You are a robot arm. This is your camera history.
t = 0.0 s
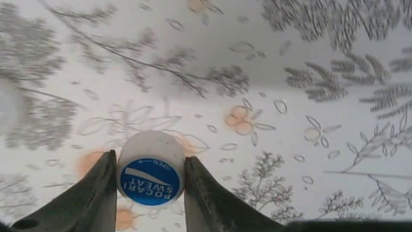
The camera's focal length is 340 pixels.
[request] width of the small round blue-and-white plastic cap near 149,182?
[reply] ~26mm
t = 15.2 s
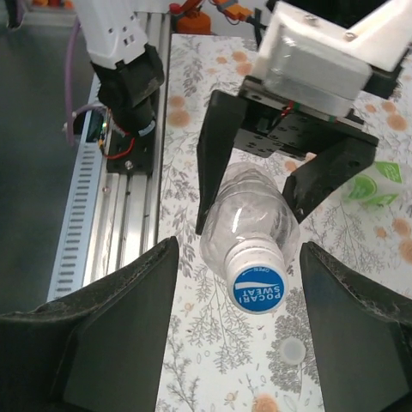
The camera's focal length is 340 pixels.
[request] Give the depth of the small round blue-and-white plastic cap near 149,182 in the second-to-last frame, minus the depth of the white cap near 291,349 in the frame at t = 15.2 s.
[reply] -295mm
